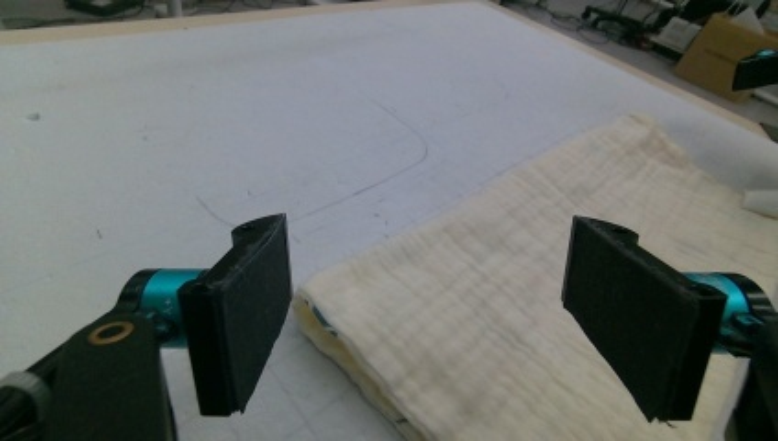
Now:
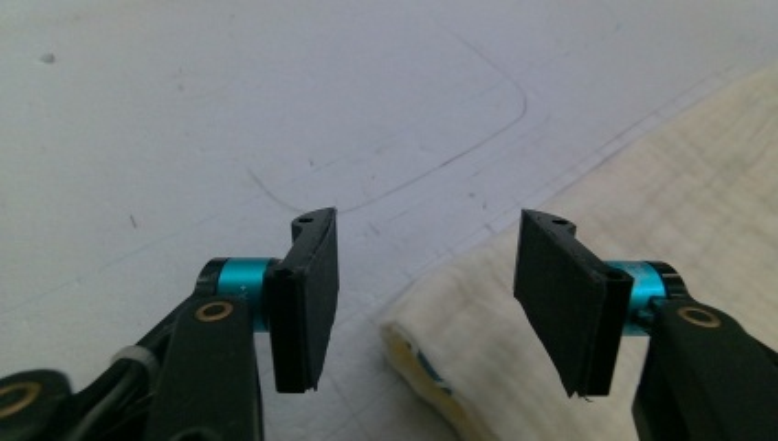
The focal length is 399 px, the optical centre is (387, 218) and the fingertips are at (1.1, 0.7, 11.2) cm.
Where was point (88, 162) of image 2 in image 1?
[64, 192]
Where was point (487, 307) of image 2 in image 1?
[372, 283]
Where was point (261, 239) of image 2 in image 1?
[204, 247]
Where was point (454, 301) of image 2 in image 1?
[347, 279]
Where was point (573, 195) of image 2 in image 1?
[452, 212]
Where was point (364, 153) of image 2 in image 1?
[292, 185]
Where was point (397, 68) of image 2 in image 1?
[324, 125]
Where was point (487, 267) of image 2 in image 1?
[374, 256]
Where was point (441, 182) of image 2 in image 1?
[353, 206]
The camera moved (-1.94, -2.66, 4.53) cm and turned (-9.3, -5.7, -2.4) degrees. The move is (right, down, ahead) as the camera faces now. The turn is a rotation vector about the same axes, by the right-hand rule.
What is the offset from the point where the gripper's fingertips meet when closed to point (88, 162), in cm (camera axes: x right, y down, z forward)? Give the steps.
In image 1: (64, 192)
Lens distortion: small
Corrected for the turn = (64, 192) rotated by (9.3, 5.7, 2.4) degrees = (120, 118)
Shift in y = 118 - 162 = -44 px
Pixels from centre = 118 - 218 = -100 px
Depth = (focal length · move down - pixels from centre · move ahead) / shift = (399 · (-2.66) - (-100) · 4.53) / (-44) = (-1061.34 - (-453)) / (-44) = -608.34 / (-44) = 13.8 cm
Right of the camera ≈ -10.5 cm
Down from the camera ≈ -2.0 cm
Offset = (right, down, depth) - fingertips = (-10.5, -2.0, 13.8) - (1.1, 0.7, 11.2) = (-11.6, -2.7, 2.6) cm
Would closing now pinch that exact spot? no
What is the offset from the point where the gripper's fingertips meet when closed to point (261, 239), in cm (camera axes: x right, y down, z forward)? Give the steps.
In image 1: (204, 247)
Lens distortion: small
Corrected for the turn = (204, 247) rotated by (9.3, 5.7, 2.4) degrees = (250, 176)
Shift in y = 176 - 239 = -63 px
Pixels from centre = 176 - 218 = -42 px
Depth = (focal length · move down - pixels from centre · move ahead) / shift = (399 · (-2.66) - (-42) · 4.53) / (-63) = (-1061.34 - (-190.26)) / (-63) = -871.08 / (-63) = 13.8 cm
Right of the camera = (x - centre x) · depth / focal length = (261 - 387) · 13.8 / 399 = -4.4 cm
Down from the camera = (y - centre y) · depth / focal length = (239 - 218) · 13.8 / 399 = 0.7 cm
Offset = (right, down, depth) - fingertips = (-4.4, 0.7, 13.8) - (1.1, 0.7, 11.2) = (-5.5, 0.0, 2.6) cm
Would closing now pinch that exact spot? no
